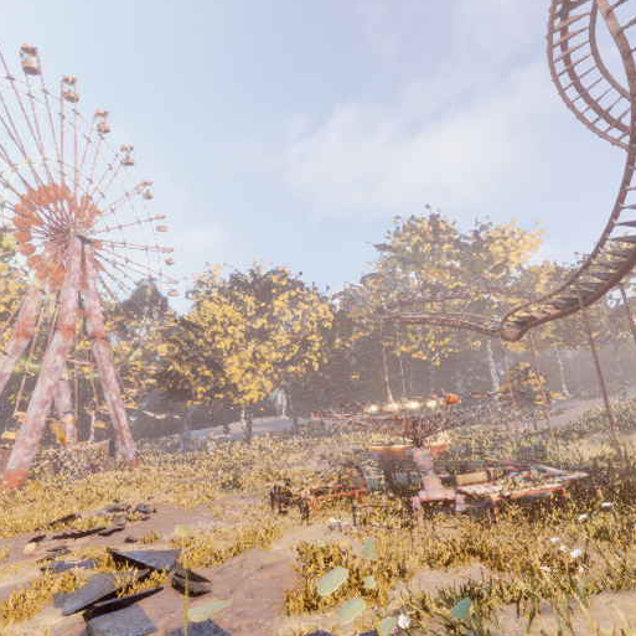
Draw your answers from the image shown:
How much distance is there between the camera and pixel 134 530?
16086 millimetres

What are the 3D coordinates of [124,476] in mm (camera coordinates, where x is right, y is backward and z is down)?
(-20456, -41100, 16806)

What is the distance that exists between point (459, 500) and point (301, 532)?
5.48 m

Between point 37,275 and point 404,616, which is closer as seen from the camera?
point 404,616

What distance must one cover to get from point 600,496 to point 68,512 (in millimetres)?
24662

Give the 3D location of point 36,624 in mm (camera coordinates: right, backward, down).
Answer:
(-5820, -7910, 6336)

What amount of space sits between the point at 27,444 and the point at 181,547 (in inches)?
1153

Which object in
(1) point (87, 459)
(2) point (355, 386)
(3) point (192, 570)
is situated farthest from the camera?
(2) point (355, 386)

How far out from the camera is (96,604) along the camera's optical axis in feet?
26.6

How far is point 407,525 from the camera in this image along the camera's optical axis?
459 inches

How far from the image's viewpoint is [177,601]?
28.0ft

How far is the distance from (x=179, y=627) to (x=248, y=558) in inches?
127

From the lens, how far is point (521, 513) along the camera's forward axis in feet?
39.6

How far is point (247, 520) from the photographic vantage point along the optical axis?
14835mm

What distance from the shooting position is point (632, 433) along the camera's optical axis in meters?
30.9

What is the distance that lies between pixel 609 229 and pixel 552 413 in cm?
4258

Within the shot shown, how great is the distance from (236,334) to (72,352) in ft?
132

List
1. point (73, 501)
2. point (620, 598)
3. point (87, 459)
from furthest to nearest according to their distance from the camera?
point (87, 459)
point (73, 501)
point (620, 598)

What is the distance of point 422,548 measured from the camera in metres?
9.99

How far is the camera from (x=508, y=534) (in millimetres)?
10385

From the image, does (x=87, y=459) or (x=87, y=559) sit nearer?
(x=87, y=559)

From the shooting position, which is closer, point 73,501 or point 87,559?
point 87,559

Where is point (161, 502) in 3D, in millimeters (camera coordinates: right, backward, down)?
(-9056, -22505, 10719)
